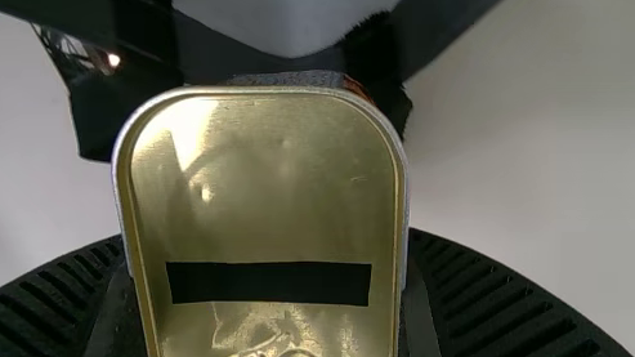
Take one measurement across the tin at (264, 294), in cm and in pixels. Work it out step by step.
Physical size ≈ 5.2 cm
Endpoints: (138, 294), (399, 294)
Apparent size = 399 − 138 = 261 px
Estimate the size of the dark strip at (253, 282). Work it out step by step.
Physical size ≈ 4.0 cm
Endpoints: (169, 281), (368, 284)
Apparent size = √((368 − 169)² + (284 − 281)²) = 199 px
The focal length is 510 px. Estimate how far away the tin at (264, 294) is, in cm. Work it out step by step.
Distance = focal length × physical size / apparent size = 510 × 5.2 / 261 = 10.2 cm
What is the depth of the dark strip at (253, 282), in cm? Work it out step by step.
Distance = focal length × physical size / apparent size = 510 × 4.0 / 199 = 10.3 cm
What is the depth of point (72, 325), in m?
0.085
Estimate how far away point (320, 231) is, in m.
0.096
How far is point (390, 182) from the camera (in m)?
0.093
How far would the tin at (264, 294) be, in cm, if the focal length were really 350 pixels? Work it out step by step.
Distance = focal length × physical size / apparent size = 350 × 5.2 / 261 = 7.0 cm
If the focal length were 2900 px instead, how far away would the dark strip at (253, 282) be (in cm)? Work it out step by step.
Distance = focal length × physical size / apparent size = 2900 × 4.0 / 199 = 58.3 cm
